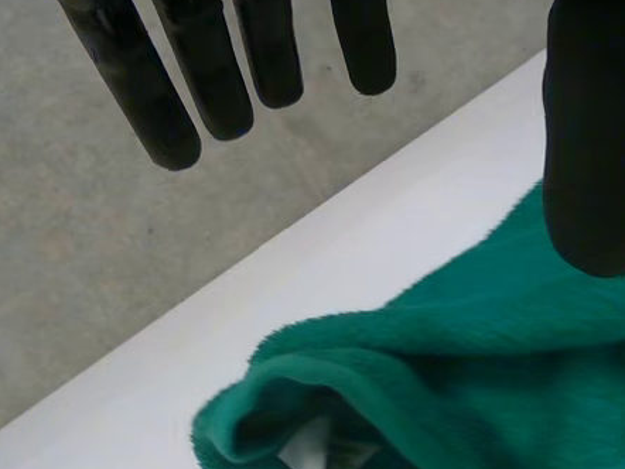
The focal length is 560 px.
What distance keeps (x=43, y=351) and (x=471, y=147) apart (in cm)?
57.6

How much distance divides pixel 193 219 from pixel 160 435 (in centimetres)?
33.2

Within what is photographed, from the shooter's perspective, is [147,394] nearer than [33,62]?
Yes

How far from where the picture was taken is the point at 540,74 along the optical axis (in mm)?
752

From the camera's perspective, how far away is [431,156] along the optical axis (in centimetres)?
69.8

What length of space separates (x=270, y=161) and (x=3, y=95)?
318 millimetres

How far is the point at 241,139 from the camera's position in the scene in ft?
2.392

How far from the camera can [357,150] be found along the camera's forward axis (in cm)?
77.6

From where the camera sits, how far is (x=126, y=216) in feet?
2.314

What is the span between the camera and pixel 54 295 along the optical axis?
697mm

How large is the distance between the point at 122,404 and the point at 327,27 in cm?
52.0

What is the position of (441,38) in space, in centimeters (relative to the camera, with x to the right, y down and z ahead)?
(18.8, -28.5, 78.5)

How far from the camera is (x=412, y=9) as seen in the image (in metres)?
0.764

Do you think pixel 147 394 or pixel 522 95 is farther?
pixel 522 95

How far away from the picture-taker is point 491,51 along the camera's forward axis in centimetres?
81.1

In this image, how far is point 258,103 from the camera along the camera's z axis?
28.61 inches

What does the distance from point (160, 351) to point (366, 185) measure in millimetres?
326

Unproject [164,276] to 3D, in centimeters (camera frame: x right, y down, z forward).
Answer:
(-18.9, 5.3, 73.1)

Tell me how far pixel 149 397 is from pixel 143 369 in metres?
0.082

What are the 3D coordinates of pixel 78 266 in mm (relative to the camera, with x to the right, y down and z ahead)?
(-285, 38, 699)

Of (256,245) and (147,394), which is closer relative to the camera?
(147,394)
